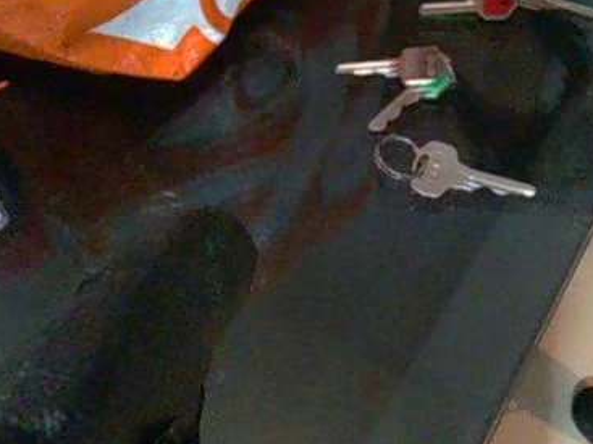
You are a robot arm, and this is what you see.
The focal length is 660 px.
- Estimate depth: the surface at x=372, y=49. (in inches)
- 13.0 inches.
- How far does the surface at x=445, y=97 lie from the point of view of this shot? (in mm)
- 309 millimetres.
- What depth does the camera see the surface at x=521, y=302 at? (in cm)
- 26.0 centimetres.
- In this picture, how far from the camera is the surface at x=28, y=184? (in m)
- 0.319 metres.
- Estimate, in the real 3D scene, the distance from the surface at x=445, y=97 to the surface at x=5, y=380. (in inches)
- 10.8 inches.
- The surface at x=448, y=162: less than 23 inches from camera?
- Yes.
